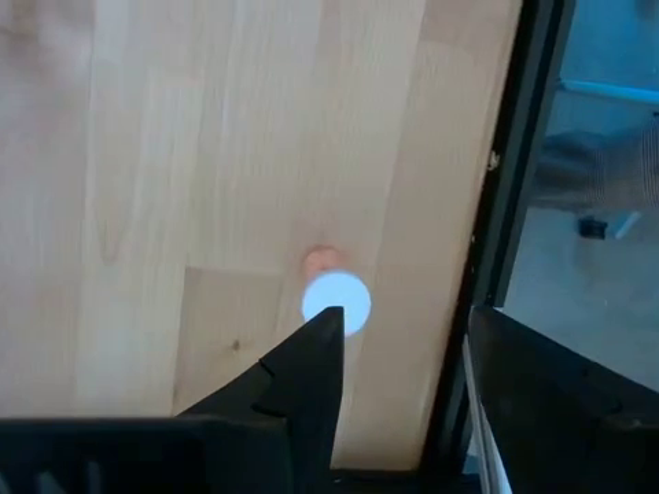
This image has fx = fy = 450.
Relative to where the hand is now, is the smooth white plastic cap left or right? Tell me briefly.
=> Horizontally, the smooth white plastic cap is offset from the gripper to the left.
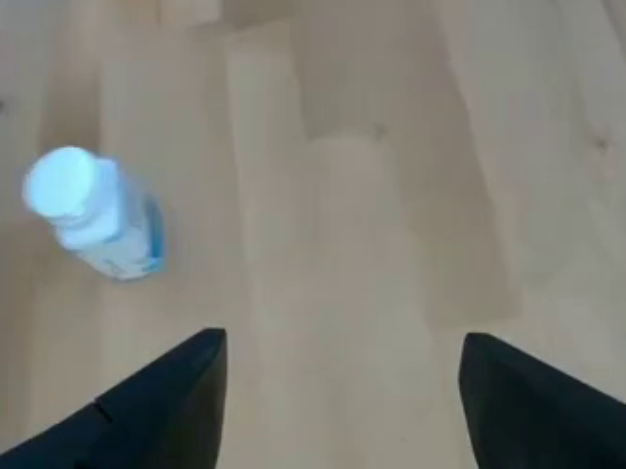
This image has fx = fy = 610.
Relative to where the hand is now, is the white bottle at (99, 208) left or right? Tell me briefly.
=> Horizontally, the white bottle at (99, 208) is offset from the gripper to the left.
